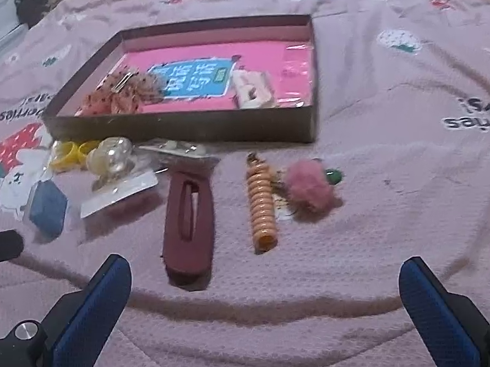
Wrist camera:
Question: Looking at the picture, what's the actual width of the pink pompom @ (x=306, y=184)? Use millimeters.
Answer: Just about 30 mm.

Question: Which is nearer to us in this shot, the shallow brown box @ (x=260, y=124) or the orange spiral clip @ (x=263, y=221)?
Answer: The orange spiral clip, by the look of it.

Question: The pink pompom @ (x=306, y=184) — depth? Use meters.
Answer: 0.231 m.

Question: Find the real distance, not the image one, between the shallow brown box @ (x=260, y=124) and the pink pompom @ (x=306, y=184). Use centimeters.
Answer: It comes to 8.8 cm.

